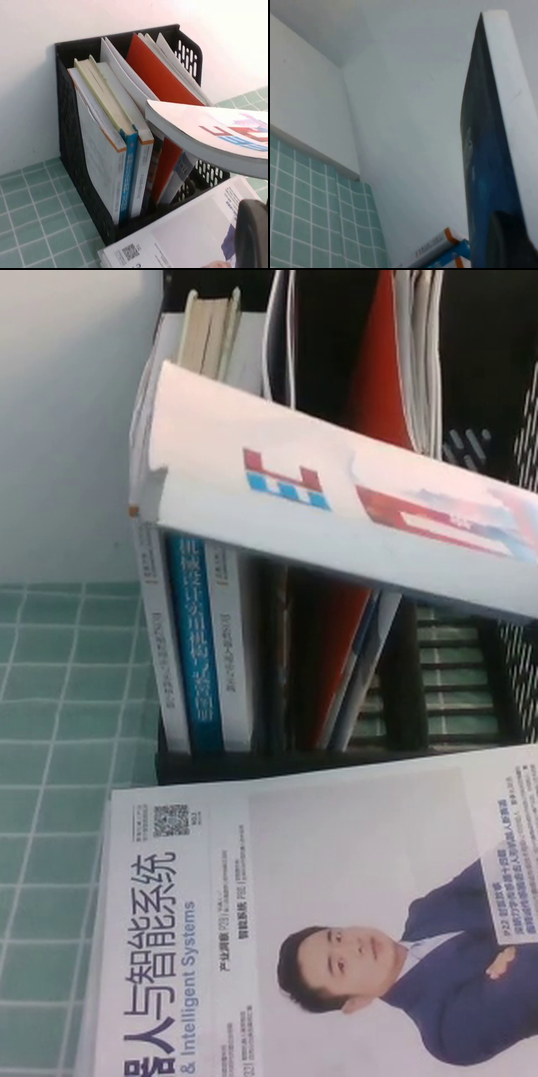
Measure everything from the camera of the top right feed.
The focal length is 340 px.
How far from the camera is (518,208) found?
0.103 m

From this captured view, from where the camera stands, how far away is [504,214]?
0.107m

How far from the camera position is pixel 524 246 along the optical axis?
87mm

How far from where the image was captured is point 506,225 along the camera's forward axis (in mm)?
98

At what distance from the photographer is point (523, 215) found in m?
0.099
